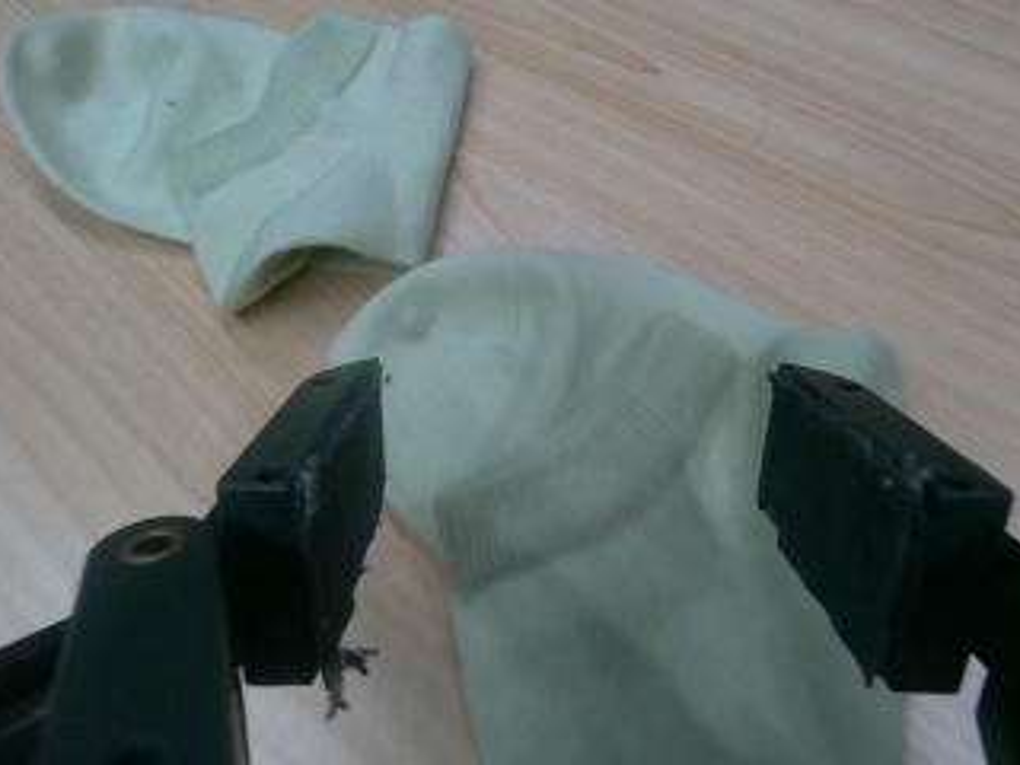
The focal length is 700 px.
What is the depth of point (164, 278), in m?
0.17
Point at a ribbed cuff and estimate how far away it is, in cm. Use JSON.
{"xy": [565, 489], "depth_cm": 11.2}
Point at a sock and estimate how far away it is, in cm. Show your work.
Location: (250, 138)
Endpoints: (31, 155), (448, 164)
Size in pixels = sqrt((448 - 31)^2 + (164 - 155)^2) = 417 px
True size ≈ 10.5 cm
Distance from the camera = focal length * true size / size in pixels = 700 * 10.5 / 417 = 17.6 cm
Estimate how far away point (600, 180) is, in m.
0.17
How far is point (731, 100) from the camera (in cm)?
18.1
